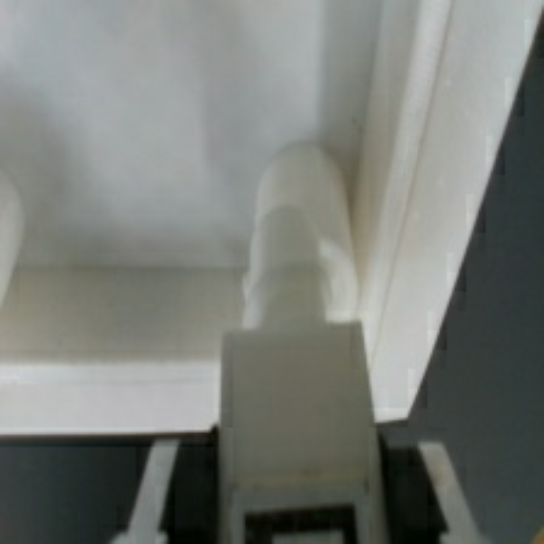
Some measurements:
> how much deeper in the frame is the surface at (x=435, y=431) than the surface at (x=363, y=93)
Answer in inches.
Approximately 3.8 inches
> What is the distance between the camera and the surface at (x=224, y=23) (inches)?
Approximately 4.4 inches
> the depth at the surface at (x=76, y=146) (inches)?
Approximately 5.0 inches
